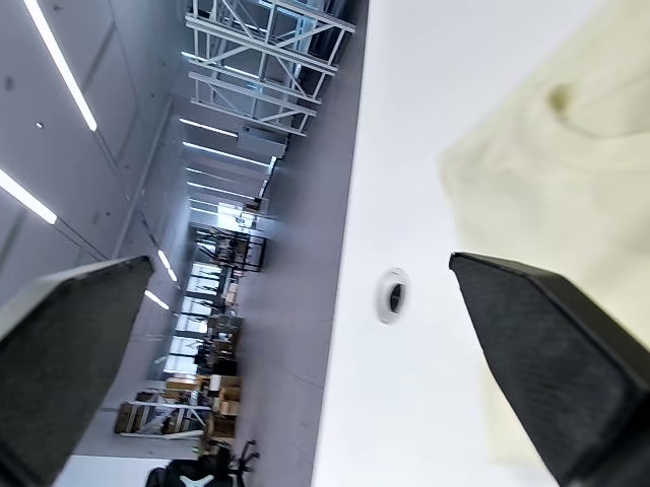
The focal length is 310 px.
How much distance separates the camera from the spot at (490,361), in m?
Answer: 0.077 m
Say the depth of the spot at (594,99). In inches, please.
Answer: 7.0 in
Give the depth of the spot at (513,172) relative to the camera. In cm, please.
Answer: 22.3 cm
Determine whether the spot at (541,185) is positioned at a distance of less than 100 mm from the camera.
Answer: no
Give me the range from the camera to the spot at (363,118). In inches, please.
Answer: 26.4 in
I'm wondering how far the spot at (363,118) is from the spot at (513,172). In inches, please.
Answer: 20.2 in
